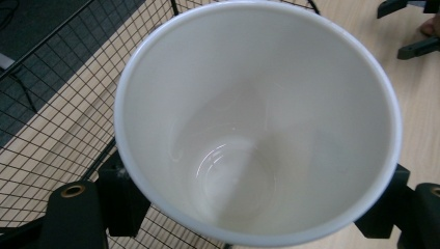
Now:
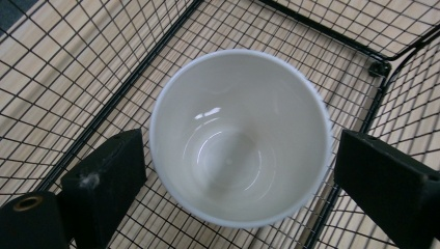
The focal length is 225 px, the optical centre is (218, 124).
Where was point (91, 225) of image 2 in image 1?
on the gripper
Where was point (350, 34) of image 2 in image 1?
hidden
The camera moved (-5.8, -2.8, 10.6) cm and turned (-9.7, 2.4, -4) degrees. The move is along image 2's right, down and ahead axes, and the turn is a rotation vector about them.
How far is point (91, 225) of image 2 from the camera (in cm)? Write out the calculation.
Same point in image 1: it moves with the camera, so can't triangulate
Depth ~ 5.9 cm
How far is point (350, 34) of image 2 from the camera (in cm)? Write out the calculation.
Same point in image 1: hidden, so can't triangulate
Depth ~ 23.5 cm
